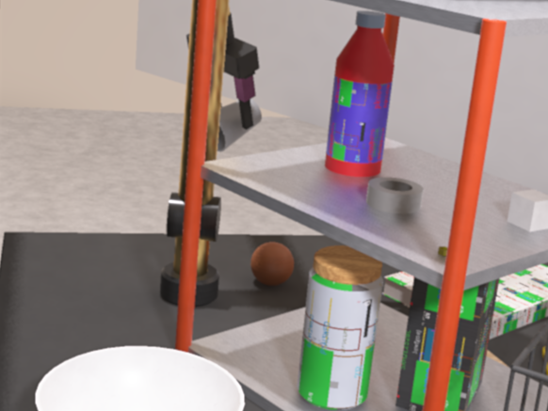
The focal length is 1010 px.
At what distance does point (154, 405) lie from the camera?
985 millimetres

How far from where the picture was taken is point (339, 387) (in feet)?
3.26

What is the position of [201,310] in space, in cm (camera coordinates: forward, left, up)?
(123.2, 8.8, -12.9)

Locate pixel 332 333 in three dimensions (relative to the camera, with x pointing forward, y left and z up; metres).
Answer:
(0.976, -0.057, -0.124)

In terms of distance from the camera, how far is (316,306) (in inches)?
38.54

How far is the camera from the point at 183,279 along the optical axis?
1082 mm

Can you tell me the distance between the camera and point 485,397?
106.1cm

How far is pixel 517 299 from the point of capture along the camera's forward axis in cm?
128.9

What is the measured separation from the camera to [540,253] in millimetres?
889

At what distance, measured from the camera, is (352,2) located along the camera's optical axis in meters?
0.85

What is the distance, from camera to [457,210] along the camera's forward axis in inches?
30.88

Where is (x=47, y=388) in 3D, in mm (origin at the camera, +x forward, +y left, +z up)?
(921, 206, -167)

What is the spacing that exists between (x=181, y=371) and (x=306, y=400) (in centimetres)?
13.2

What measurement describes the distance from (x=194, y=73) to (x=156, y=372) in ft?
0.98

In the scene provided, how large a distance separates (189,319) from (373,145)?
27.5 centimetres
